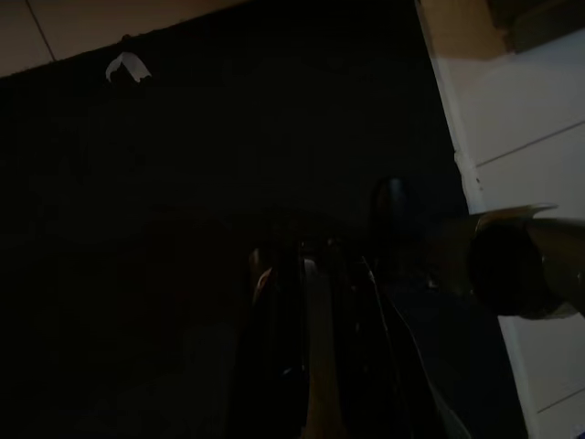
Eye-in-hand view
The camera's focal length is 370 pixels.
How much is the distance from the black mat near 228,137 to the spot at 187,230, in cm? Format: JSON
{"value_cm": 16.6}
What's the distance from my viewpoint to the black mat near 228,137, in cm? Format: JSON
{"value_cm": 61.0}
What depth would a depth sensor at the camera report for the spot at 228,157, in cm? Format: JSON
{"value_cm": 61.3}
What distance is the spot at 210,315 from the camera at, in cm? Format: JSON
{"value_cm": 63.7}
